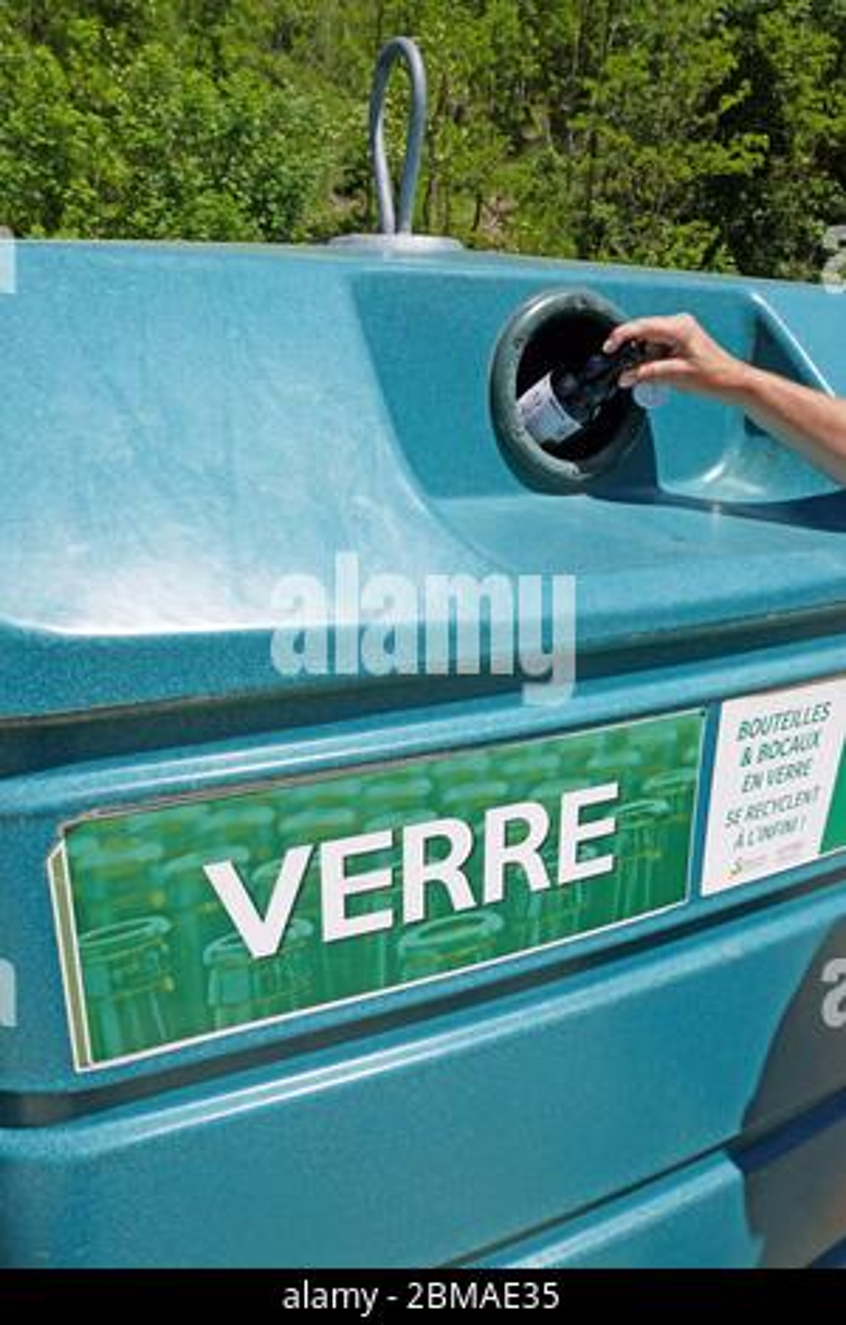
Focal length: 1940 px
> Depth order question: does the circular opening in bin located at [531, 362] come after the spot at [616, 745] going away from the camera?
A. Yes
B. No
A
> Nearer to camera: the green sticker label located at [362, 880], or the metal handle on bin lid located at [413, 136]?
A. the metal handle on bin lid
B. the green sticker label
B
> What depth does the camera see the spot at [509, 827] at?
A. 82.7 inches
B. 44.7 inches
A
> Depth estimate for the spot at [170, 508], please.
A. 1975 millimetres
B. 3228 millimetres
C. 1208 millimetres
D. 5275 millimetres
A
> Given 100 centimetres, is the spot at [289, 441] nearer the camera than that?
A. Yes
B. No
B
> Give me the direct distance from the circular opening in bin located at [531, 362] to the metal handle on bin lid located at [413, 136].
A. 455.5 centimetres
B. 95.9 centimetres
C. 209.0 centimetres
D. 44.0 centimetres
D
